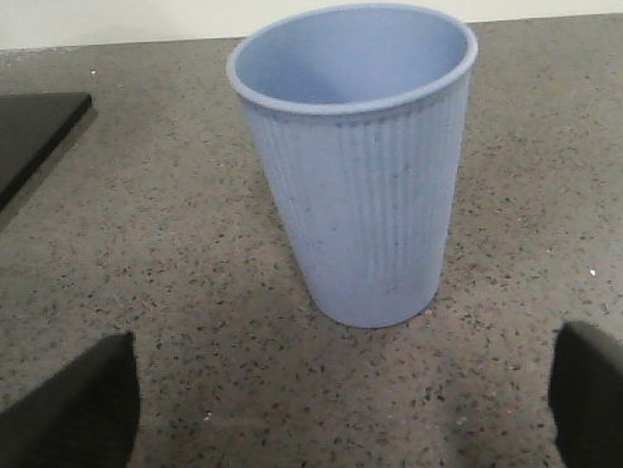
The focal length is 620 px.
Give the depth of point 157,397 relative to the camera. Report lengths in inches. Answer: around 9.4 in
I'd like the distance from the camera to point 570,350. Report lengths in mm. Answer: around 106 mm
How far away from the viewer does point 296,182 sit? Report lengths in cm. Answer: around 19.9 cm
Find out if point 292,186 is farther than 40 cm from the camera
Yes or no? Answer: no
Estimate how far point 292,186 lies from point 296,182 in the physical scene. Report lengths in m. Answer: around 0.003 m
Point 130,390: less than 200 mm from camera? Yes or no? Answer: yes
